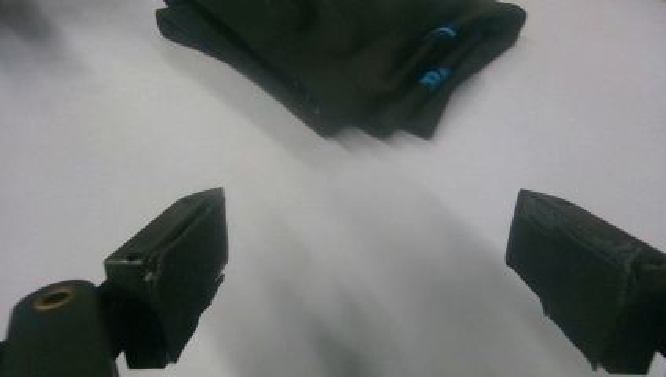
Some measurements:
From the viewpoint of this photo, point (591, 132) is 19 cm away.
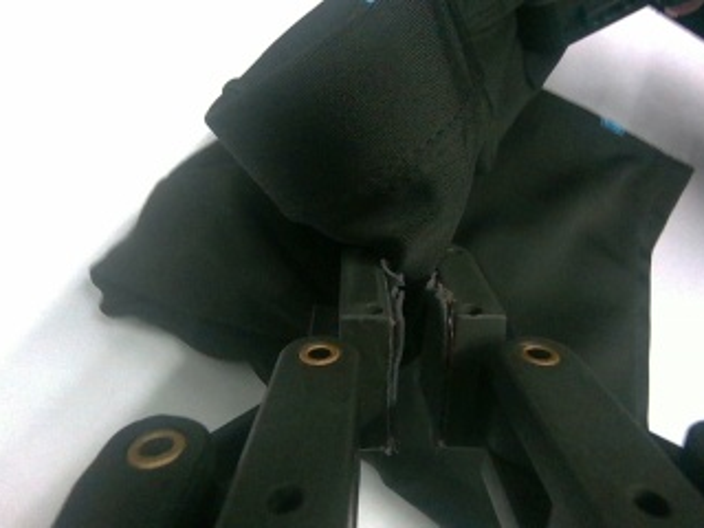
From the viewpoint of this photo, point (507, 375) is 7 cm away.
